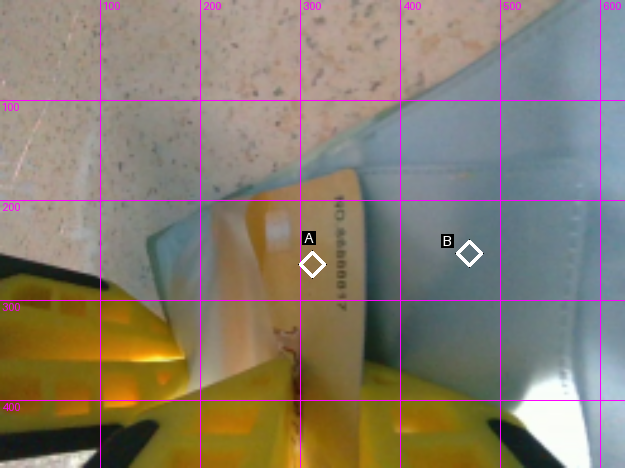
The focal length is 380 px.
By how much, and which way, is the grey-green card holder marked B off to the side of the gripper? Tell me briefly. Roughly 3.0 centimeters right for the grey-green card holder marked B.
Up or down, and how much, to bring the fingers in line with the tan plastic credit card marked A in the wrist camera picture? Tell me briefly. 2.9 centimeters up.
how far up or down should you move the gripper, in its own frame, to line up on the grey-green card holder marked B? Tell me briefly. Move 3.5 centimeters up.
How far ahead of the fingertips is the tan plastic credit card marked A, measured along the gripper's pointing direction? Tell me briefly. Something like 0.7 centimeters.
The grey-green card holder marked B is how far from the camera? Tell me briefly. 7.8 centimeters.
